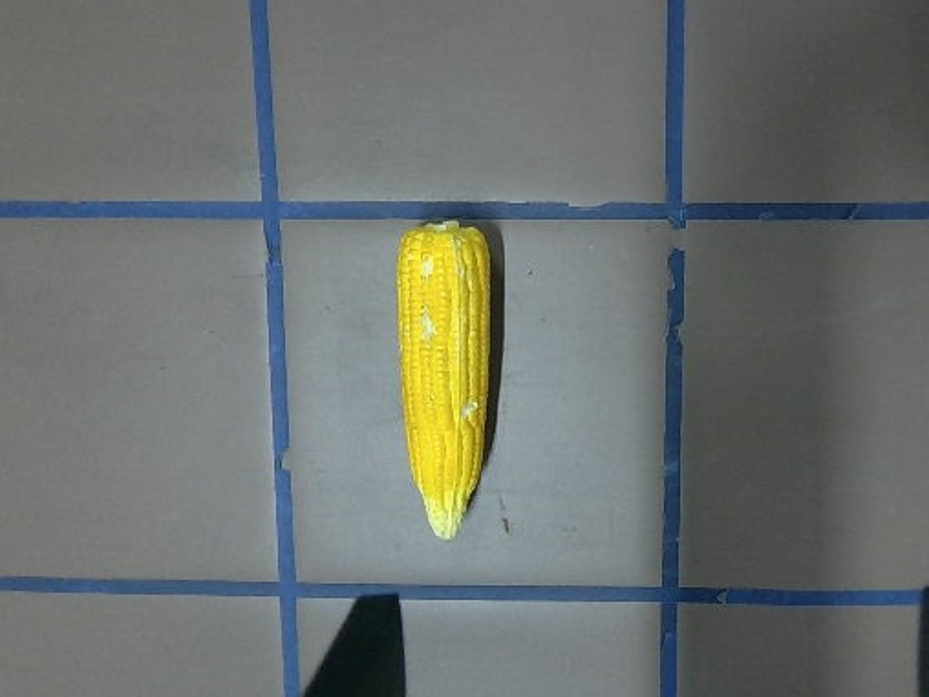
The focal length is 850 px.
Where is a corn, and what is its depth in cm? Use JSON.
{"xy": [443, 268], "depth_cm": 45.4}
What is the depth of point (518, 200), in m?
0.494
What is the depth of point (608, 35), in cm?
47.9
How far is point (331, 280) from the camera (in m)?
0.503
